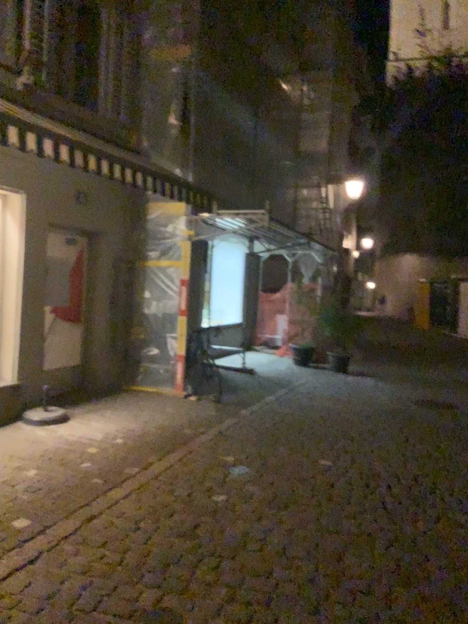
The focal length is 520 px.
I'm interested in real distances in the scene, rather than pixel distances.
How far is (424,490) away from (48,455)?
313 cm

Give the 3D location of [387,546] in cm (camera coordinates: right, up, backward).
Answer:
(96, -150, -326)

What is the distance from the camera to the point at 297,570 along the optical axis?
9.63 feet

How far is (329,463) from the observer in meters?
4.72

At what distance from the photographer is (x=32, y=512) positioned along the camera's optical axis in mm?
3502

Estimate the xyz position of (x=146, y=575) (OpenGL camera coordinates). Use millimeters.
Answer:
(-474, -1476, -2865)

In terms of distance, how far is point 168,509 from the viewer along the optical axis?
3664 mm

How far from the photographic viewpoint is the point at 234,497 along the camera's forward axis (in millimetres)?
3916

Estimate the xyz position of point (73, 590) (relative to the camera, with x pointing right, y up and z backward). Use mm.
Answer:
(-831, -1479, -2723)

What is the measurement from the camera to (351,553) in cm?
315

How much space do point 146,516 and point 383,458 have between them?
7.68ft

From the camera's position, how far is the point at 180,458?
4699 millimetres

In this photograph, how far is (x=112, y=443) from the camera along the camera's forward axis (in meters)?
4.97

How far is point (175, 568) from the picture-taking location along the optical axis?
2941 millimetres
